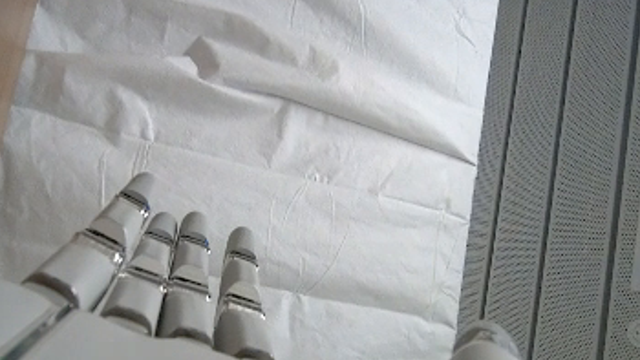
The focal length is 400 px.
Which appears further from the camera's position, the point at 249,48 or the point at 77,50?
the point at 249,48

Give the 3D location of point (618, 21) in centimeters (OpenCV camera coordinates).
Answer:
(95.0, -45.8, 159.7)

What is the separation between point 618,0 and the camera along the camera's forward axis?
5.318 feet

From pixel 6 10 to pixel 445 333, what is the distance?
35.11 inches

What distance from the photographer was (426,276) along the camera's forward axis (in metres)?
0.85

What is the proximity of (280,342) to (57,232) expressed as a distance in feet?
1.30

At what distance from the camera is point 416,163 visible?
2.882 feet

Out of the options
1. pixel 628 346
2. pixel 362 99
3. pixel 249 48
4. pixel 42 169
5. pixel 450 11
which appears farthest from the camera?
pixel 628 346

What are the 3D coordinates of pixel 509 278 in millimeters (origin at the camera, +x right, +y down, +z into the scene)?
(679, 348, 1597)

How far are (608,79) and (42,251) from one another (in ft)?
5.62

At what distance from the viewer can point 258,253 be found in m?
0.67

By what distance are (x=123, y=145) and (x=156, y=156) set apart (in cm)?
5.2

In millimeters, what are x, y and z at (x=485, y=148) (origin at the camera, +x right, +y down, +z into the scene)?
(671, -102, 1881)

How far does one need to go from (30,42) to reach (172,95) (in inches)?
8.30

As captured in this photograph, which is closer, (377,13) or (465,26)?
(377,13)

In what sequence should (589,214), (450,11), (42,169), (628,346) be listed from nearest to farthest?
(42,169)
(450,11)
(628,346)
(589,214)

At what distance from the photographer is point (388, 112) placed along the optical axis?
84.1 cm

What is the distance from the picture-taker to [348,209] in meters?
0.78

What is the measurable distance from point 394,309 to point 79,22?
0.72 metres

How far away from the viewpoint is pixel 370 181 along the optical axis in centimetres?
81.9

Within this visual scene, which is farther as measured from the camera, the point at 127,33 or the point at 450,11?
the point at 450,11

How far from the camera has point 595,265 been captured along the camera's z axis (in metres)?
1.39

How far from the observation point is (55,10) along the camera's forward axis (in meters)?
0.59
